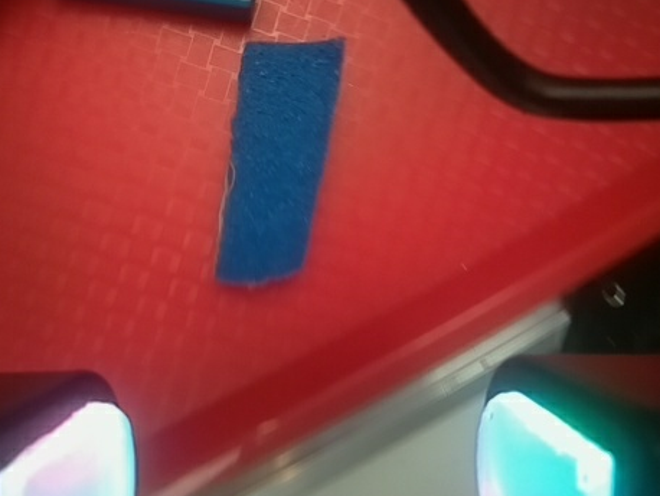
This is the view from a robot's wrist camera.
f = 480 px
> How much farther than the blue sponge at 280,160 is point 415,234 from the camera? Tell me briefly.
From the viewpoint, point 415,234 is farther than the blue sponge at 280,160 by approximately 3.4 cm.
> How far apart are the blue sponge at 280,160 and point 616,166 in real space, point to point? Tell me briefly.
The real-world distance between the blue sponge at 280,160 and point 616,166 is approximately 13.0 cm.
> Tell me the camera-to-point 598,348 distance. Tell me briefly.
The z-distance from the camera to point 598,348 is 17.1 cm.
